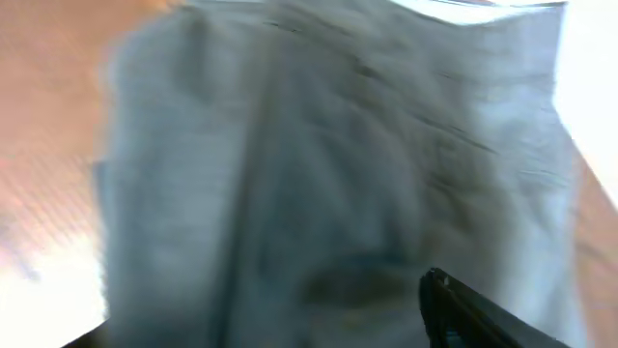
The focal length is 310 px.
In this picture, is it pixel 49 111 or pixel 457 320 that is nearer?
pixel 457 320

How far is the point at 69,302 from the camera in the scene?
0.226m

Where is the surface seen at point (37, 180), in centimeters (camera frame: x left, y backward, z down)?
(20.1, -22.7, 0.4)

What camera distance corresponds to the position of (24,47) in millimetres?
232

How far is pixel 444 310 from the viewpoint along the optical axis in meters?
0.081

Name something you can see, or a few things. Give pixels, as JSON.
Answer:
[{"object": "gray cloth", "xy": [328, 165]}]

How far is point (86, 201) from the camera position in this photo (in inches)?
9.20

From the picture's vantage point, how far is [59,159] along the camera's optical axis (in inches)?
9.13

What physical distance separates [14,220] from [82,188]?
0.047 m

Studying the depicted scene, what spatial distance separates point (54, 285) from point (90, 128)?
11.8 cm

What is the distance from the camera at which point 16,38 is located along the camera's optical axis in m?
0.231

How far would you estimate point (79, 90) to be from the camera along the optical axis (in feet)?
0.783

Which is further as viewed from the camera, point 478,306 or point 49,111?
point 49,111

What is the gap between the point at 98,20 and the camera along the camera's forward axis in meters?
0.248

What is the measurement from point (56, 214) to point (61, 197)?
0.012 meters

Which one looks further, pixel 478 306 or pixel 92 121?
pixel 92 121

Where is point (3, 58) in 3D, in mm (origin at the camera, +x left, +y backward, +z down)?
(224, -227, -84)
